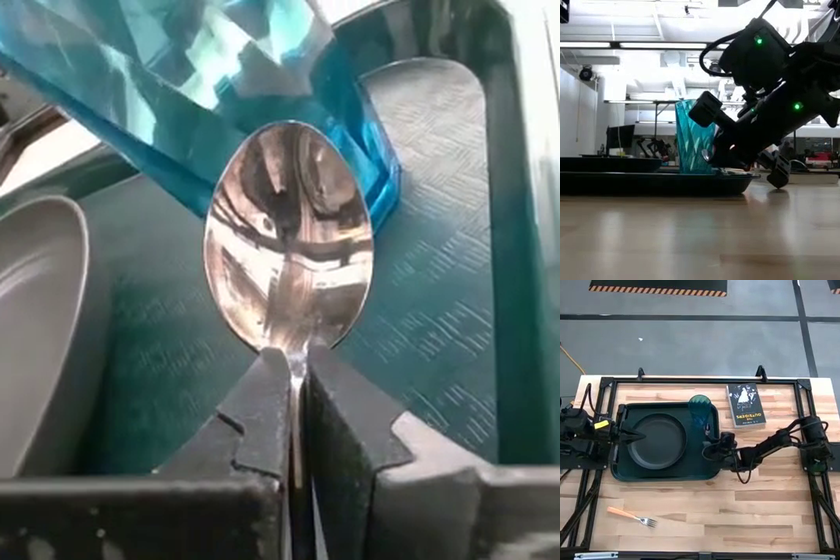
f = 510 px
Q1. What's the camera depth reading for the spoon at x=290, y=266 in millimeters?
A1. 118 millimetres.

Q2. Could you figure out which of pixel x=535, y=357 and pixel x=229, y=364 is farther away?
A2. Pixel x=229, y=364.

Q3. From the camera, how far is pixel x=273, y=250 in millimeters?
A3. 119 millimetres.

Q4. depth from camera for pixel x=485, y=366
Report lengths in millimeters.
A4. 124 millimetres.

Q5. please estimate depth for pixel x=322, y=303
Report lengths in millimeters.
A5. 117 millimetres.

